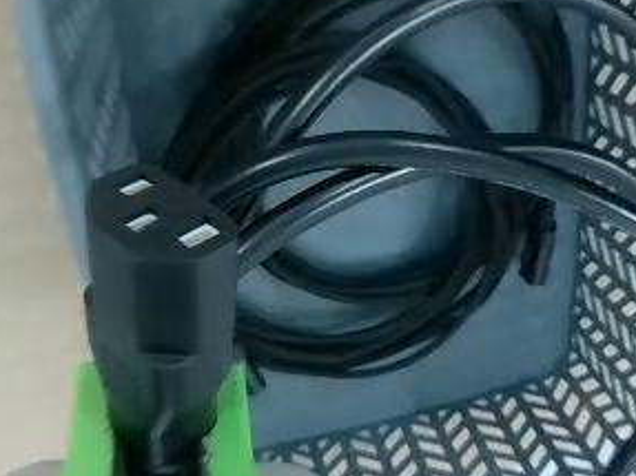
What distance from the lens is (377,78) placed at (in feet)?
1.035

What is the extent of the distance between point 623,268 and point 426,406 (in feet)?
0.441

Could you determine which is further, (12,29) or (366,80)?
(366,80)

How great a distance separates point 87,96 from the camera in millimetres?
222

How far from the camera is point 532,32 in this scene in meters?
0.324

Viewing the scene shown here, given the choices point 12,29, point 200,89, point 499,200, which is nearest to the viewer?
point 12,29

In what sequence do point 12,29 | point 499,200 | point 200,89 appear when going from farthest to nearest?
point 499,200 > point 200,89 > point 12,29

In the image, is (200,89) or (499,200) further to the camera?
(499,200)

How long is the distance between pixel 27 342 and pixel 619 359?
28.6 centimetres

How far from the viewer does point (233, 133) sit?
30.1 cm

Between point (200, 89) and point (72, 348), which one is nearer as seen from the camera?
point (200, 89)

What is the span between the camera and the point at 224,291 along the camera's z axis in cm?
10.6

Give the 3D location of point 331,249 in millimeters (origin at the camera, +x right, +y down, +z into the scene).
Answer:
(6, 5, 367)

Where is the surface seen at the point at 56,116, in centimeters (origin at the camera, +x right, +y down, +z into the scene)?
(-6.4, -2.9, 18.7)

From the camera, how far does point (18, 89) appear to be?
30.5 centimetres

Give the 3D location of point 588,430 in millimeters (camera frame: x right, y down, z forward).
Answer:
(139, 103, 399)

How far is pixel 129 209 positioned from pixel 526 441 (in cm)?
34.5

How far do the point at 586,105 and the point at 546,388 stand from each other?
164 mm

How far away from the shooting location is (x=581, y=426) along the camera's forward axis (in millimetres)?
402

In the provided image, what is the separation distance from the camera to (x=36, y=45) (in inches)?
6.98

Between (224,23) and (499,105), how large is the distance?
0.127m

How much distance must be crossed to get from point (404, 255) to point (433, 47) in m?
0.101

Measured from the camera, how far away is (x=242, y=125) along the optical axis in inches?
11.90
